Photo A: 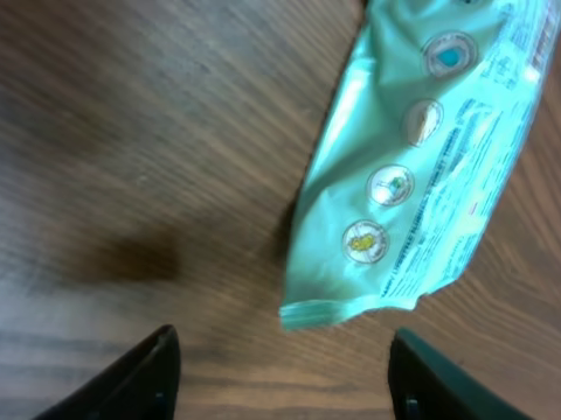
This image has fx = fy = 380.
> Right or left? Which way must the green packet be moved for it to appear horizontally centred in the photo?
Left.
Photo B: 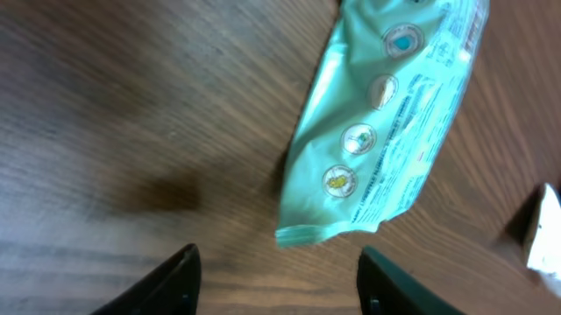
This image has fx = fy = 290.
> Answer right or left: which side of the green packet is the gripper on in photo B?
Left.
